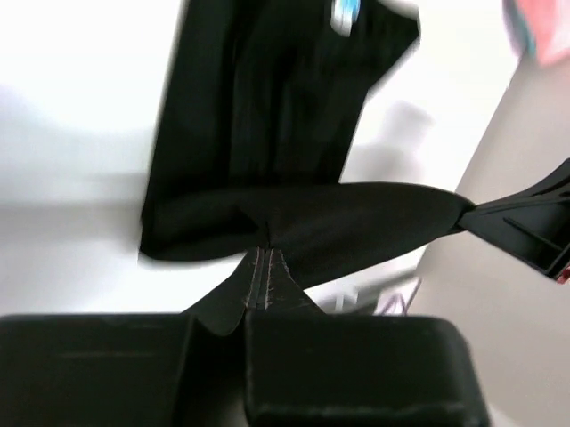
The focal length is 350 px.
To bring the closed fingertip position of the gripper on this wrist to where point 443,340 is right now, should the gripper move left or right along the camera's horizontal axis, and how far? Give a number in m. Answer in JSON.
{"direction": "right", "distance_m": 0.021}

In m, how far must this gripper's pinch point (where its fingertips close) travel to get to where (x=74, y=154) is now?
0.13

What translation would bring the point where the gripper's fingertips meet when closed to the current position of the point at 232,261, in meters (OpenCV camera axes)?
(-0.037, 0.026, 0.182)

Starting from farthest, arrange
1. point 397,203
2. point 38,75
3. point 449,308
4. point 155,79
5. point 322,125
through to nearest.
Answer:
1. point 449,308
2. point 322,125
3. point 397,203
4. point 155,79
5. point 38,75

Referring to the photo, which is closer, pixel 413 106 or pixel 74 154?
pixel 74 154

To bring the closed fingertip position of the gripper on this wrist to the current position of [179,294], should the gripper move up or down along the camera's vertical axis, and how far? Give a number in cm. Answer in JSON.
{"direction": "down", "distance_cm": 5.0}

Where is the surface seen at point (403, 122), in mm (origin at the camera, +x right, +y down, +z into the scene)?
(152, -114, 421)

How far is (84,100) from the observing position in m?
0.18

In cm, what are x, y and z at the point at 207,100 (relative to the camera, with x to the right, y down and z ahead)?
(-4.8, -7.8, 23.3)

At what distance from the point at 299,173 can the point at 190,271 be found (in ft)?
0.44

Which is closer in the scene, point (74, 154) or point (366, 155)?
point (74, 154)

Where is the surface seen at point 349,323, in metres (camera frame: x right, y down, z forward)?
(0.007, 0.010, 0.033)

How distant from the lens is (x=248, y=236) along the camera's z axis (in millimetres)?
283

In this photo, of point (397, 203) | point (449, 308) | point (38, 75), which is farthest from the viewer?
point (449, 308)

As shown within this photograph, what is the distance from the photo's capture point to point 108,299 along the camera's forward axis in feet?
0.84

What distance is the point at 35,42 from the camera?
0.527 feet

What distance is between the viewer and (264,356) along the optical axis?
0.03 m

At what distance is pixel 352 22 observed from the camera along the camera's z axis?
0.28 metres

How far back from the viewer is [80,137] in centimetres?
19.3

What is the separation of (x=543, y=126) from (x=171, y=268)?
0.66 metres

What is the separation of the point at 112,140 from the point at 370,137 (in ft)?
0.91

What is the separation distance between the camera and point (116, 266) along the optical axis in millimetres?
248

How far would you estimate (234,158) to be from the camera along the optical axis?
0.27 metres

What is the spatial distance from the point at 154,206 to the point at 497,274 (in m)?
0.69

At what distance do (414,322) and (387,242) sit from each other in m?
0.25

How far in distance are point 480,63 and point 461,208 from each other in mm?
310
